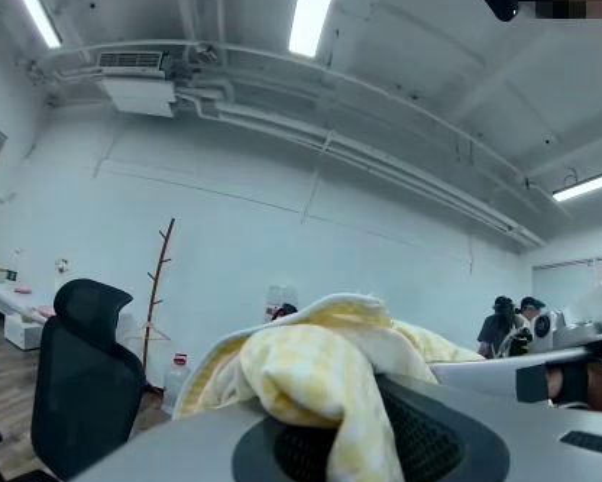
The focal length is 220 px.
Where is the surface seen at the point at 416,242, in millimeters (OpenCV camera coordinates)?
(1389, -6, 2413)

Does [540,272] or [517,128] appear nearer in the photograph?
[517,128]

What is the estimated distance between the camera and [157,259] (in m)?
2.05

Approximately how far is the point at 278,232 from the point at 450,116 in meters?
2.38

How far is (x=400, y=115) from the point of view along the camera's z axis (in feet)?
7.91

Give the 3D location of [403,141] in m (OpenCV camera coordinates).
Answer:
(1.293, -1.383, 2.608)

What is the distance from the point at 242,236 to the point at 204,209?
1.603 feet

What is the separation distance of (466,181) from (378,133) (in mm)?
1489

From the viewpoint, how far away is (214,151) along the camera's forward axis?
2.41 metres

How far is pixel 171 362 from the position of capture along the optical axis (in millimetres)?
1816

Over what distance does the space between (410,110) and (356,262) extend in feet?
6.57

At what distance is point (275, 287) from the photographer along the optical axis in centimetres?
194.9

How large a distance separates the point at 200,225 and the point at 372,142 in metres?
2.18

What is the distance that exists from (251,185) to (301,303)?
1321 millimetres

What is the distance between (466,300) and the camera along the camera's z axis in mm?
2281

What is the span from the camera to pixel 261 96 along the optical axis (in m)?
2.36

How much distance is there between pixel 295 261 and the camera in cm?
219.9

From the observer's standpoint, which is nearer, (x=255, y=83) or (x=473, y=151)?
(x=255, y=83)

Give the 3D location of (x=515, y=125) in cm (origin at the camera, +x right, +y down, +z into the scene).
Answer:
(249.2, -156.8, 173.1)

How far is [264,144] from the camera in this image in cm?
250.0

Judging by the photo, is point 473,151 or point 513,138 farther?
point 473,151
